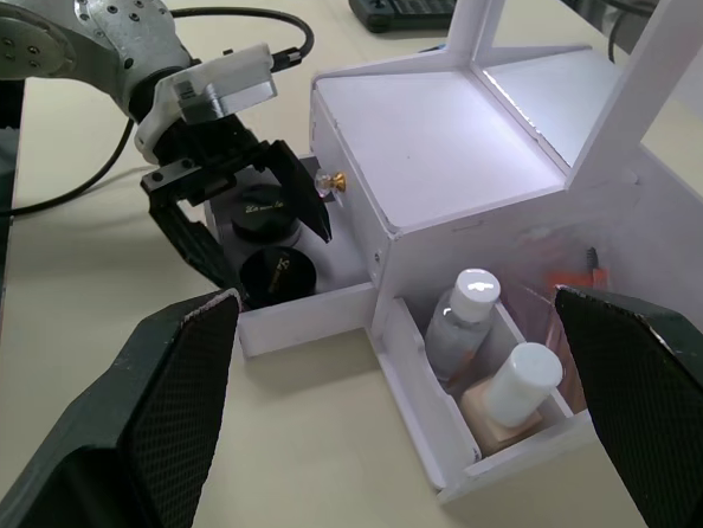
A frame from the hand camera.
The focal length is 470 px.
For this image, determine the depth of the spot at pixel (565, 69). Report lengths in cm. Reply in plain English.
The z-distance from the camera to the spot at pixel (565, 69) is 37.7 cm.

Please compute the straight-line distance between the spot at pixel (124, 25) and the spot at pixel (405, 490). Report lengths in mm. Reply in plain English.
The 3D distance between the spot at pixel (124, 25) and the spot at pixel (405, 490) comes to 320 mm.

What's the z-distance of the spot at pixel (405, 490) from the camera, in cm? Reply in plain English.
Relative to the camera, the spot at pixel (405, 490) sits at a depth of 27.9 cm.

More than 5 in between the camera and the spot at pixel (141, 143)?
Yes

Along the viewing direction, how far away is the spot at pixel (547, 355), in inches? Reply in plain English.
In this image, the depth of the spot at pixel (547, 355) is roughly 8.3 in.

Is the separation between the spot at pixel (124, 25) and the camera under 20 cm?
No

